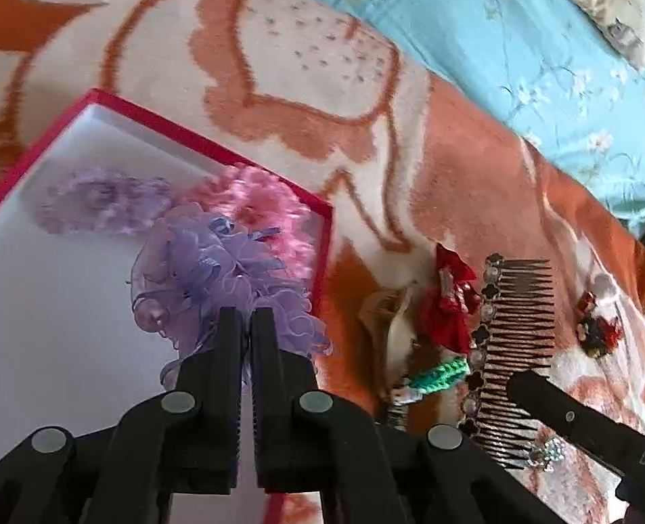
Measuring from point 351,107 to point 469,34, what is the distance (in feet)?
0.724

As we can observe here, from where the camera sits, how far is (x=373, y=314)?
1.087 ft

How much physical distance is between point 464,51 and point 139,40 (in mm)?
421

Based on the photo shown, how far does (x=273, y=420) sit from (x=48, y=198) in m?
0.218

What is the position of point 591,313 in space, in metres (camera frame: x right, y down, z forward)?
(0.381, 0.082, 0.494)

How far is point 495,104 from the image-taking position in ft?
1.861

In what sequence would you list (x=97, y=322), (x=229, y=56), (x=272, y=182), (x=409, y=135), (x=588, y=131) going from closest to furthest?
(x=97, y=322)
(x=272, y=182)
(x=229, y=56)
(x=409, y=135)
(x=588, y=131)

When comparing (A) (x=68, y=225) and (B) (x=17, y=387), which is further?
(A) (x=68, y=225)

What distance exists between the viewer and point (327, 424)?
78mm

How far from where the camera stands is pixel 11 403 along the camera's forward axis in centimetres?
16.0

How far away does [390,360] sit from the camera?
308mm

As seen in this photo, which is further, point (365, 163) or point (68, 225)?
point (365, 163)

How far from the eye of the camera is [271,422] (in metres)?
0.081

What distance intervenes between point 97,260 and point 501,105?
1.930 ft

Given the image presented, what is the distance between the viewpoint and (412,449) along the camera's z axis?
78 millimetres

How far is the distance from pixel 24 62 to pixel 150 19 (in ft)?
0.466

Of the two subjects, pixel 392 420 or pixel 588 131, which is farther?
pixel 588 131

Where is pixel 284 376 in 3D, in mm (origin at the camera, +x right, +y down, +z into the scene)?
(-8, 27, 96)

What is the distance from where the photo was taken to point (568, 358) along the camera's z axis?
43.0cm

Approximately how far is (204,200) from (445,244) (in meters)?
0.279

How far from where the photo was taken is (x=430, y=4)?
1.479ft

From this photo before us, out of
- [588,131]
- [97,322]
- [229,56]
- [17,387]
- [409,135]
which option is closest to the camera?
[17,387]

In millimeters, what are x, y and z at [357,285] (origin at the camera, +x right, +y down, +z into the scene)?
(30, 20, 351)
